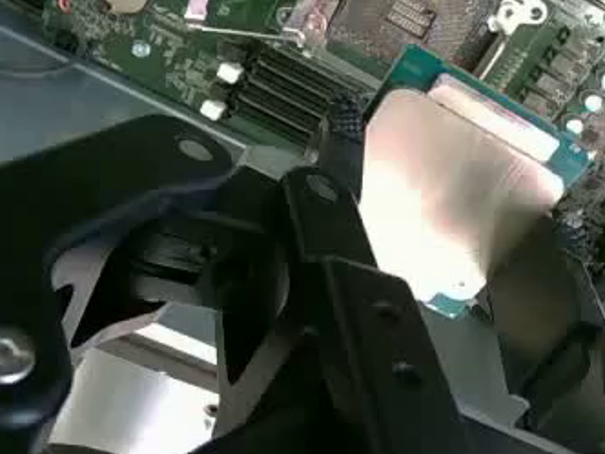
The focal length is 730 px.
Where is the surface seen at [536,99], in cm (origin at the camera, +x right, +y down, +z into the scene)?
(10.7, -5.9, 32.3)

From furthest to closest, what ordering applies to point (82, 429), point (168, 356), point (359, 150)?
point (82, 429) > point (168, 356) > point (359, 150)

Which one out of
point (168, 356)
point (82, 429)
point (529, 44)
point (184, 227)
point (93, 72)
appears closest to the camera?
point (184, 227)

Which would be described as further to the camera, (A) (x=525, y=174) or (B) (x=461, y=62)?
(B) (x=461, y=62)

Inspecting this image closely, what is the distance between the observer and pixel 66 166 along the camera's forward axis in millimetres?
94

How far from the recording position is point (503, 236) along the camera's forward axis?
14.9 centimetres

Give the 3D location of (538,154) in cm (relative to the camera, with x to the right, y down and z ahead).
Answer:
(5.0, -1.6, 15.0)

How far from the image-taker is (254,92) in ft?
1.127

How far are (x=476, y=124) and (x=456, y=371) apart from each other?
177 millimetres

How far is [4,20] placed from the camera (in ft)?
1.122

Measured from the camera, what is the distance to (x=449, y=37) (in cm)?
31.6

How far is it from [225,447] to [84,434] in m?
0.354

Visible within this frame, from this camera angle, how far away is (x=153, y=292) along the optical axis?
4.21 inches

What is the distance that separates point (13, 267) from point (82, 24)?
11.24 inches

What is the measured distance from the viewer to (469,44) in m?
0.317

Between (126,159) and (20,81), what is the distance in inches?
9.44

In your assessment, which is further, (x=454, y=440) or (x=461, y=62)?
(x=461, y=62)

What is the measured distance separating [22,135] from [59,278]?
0.222m

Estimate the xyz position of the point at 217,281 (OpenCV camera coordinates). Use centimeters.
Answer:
(-1.2, 0.8, 10.9)

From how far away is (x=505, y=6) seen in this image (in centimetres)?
30.2

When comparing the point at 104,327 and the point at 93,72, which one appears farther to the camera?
the point at 93,72

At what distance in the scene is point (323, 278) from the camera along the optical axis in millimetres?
88
